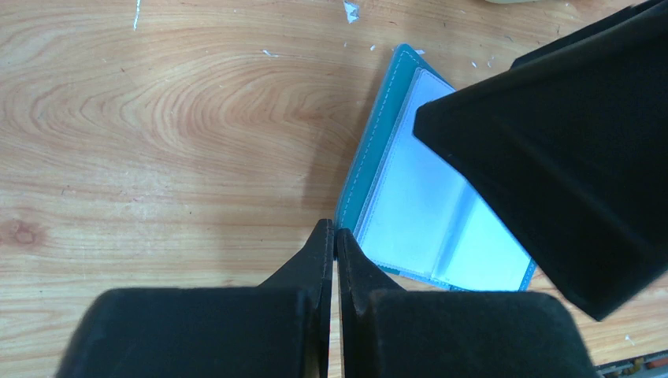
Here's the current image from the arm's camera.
What distance separates the card holder seen at (410, 205) from the camera? (Unit: centimeters) Say it as you would aloud.
=> Eighteen centimetres
How far apart are the spot at pixel (120, 86) and the card holder seen at (410, 205) in real space, point to point? (Unit: centimeters) Say it as you would aloud.
=> Fourteen centimetres
Please determine how far apart the spot at pixel (593, 139) and the spot at pixel (135, 194) are. (Unit: centimeters) Say it as you would aloud.
=> Sixteen centimetres
